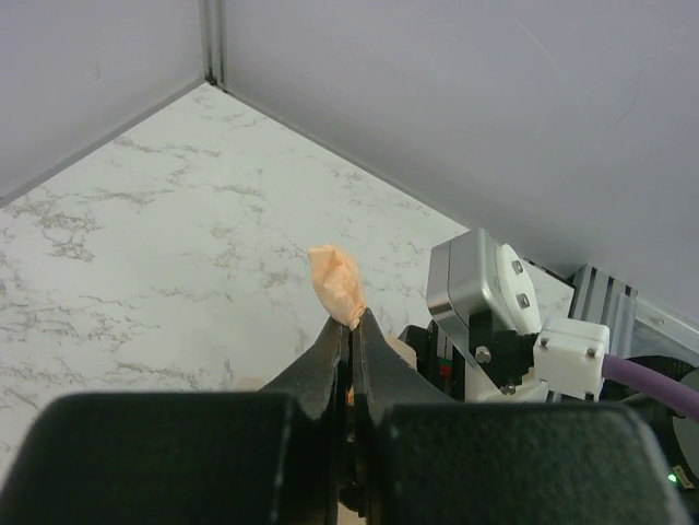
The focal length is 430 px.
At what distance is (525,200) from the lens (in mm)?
661

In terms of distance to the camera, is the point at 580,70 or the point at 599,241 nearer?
the point at 580,70

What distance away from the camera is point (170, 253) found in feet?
1.774

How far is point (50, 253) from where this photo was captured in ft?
1.658

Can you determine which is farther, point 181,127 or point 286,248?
point 181,127

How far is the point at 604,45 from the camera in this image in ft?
1.564

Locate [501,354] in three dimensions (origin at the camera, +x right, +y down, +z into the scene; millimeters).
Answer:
(49, 31, 144)

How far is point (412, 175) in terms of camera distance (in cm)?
71.8

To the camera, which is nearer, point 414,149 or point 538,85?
point 538,85

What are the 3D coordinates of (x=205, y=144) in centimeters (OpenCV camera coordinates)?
(-23.1, -18.4, 65.8)

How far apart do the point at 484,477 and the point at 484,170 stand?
0.673m

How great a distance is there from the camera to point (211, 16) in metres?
0.686

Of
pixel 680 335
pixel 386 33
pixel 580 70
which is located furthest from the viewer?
pixel 680 335

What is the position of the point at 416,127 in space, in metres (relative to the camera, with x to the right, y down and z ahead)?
(0.095, -0.213, 0.665)

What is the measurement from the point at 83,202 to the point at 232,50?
36.9cm

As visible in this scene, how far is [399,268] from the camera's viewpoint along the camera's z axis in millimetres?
605

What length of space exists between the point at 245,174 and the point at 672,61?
54.7 centimetres

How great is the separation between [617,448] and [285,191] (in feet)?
2.068

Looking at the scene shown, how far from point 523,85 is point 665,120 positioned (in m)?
0.168

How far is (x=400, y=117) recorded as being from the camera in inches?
26.25

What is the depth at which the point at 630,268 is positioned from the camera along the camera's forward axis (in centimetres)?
65.6

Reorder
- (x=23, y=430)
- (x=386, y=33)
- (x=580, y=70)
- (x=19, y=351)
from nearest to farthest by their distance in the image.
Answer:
(x=23, y=430) → (x=19, y=351) → (x=580, y=70) → (x=386, y=33)

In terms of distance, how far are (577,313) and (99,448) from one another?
2.274 ft
